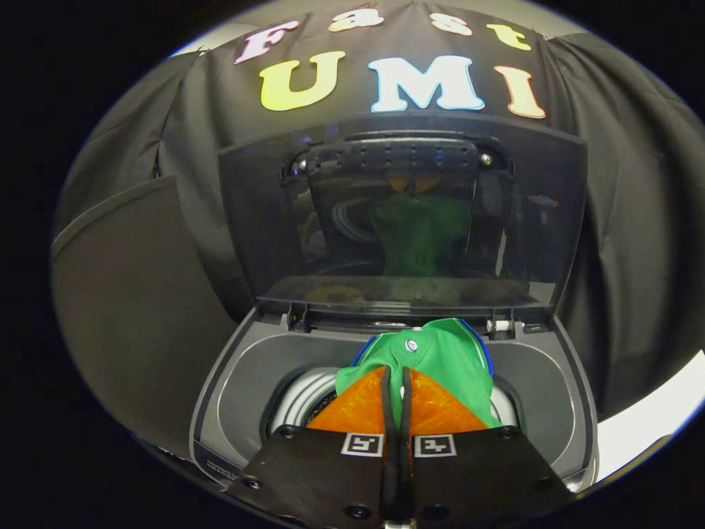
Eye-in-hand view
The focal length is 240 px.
* **the spot at (370, 400) or the lid seen at (397, 220) in front:** The spot at (370, 400).
* **the washing machine seen at (250, 383) to the spot at (367, 397) straight line:** 180 millimeters.
* **lens-to-washing machine seen at (250, 383) distance:** 213 millimeters.
* **the spot at (221, 226) distance to camera:** 791 millimeters.
* **nearest to cam (the spot at (299, 199)|the spot at (367, 320)):** The spot at (299, 199).
* **larger camera distance the spot at (367, 397) or the spot at (490, 272):** The spot at (490, 272).
